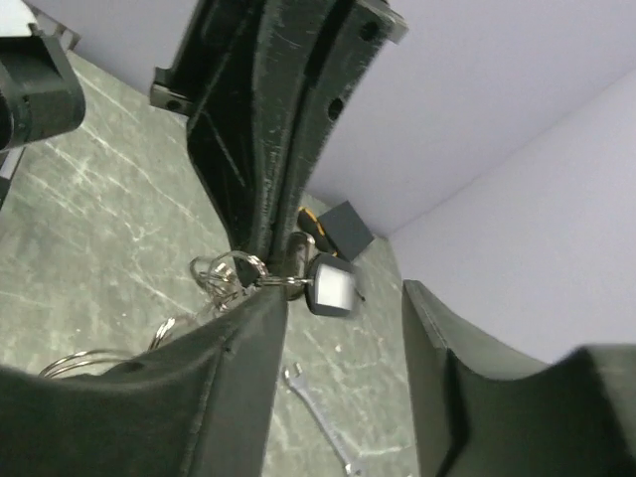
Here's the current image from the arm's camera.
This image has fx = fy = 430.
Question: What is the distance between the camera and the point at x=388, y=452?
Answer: 59.7 centimeters

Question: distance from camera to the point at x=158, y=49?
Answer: 61.2 centimeters

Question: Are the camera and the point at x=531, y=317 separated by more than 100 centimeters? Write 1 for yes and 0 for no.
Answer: 0

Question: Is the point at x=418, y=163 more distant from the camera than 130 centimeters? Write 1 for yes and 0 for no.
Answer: 0

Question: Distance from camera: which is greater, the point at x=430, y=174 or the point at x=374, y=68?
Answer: the point at x=430, y=174

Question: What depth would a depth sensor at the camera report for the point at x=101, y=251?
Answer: 45.3 centimeters

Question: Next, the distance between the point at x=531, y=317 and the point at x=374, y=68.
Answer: 50.0 centimeters

